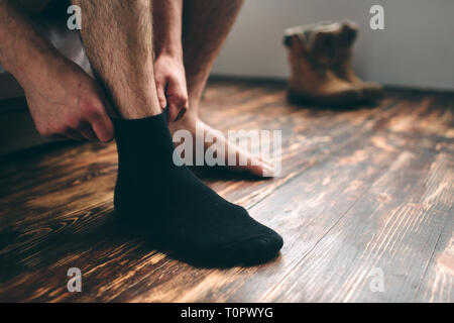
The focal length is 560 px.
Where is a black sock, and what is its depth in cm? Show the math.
Position in the image: (181, 201)
Endpoints: (114, 124), (261, 261)
Size in the image = √((261 − 114)² + (261 − 124)²) = 201 px
True size ≈ 26.9 cm
Depth = focal length × true size ÷ size in the image = 560 × 26.9 ÷ 201 = 74.9 cm
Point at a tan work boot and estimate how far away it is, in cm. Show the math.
Position in the image: (317, 68)
Endpoints: (298, 27), (335, 105)
Size in the image = √((335 − 298)² + (105 − 27)²) = 86 px
True size ≈ 27.0 cm
Depth = focal length × true size ÷ size in the image = 560 × 27.0 ÷ 86 = 175.8 cm
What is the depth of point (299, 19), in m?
2.201
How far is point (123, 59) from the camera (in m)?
0.718
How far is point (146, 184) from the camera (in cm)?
76.2
